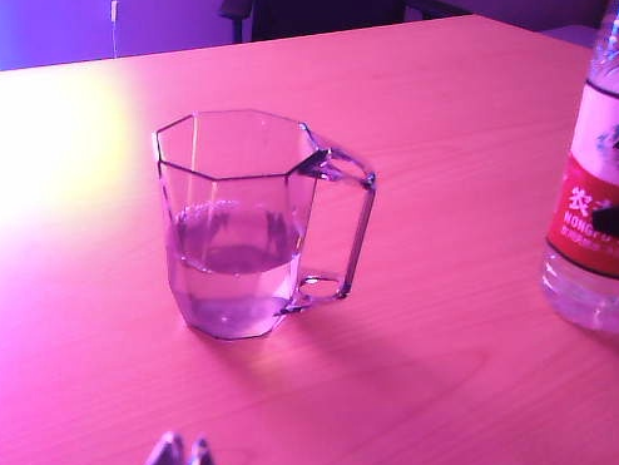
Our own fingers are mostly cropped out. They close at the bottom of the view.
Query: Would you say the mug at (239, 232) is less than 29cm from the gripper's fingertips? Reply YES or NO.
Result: YES.
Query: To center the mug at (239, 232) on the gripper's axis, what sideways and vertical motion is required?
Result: 0.6cm right, 4.9cm down.
